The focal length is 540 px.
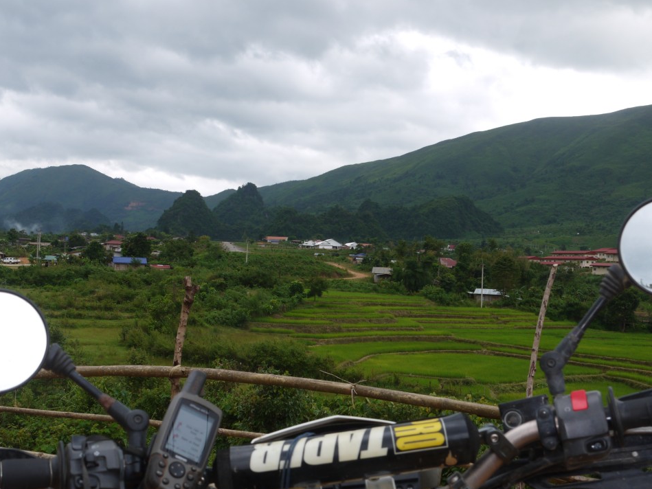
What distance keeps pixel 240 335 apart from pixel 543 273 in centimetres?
2132

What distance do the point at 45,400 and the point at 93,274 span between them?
2695 cm

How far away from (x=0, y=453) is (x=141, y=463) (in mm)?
349

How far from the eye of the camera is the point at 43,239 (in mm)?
54805

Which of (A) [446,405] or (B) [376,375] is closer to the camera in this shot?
(A) [446,405]

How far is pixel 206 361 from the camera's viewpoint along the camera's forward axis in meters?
19.7

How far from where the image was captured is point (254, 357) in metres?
18.3

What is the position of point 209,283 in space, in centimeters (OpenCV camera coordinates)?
(-723, 247, 3367)

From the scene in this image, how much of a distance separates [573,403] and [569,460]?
0.10 meters

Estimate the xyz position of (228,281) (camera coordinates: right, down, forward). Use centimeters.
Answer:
(-633, 244, 3507)

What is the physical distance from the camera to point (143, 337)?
66.3ft

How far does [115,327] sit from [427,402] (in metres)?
23.9

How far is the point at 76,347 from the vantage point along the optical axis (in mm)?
15837

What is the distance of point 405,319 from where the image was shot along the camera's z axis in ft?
98.7

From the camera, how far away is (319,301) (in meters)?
33.4

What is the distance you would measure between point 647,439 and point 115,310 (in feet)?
93.5

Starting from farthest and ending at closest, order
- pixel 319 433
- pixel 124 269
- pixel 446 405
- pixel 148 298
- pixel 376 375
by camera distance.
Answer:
1. pixel 124 269
2. pixel 148 298
3. pixel 376 375
4. pixel 446 405
5. pixel 319 433

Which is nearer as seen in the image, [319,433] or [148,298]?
[319,433]

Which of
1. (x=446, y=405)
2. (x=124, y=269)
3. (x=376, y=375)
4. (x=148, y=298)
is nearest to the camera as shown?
(x=446, y=405)

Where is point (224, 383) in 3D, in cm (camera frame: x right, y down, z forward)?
(-154, 210, 817)

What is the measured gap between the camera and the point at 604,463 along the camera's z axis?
3.25ft

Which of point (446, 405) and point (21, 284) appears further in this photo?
point (21, 284)

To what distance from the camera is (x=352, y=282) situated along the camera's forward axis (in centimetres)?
4246
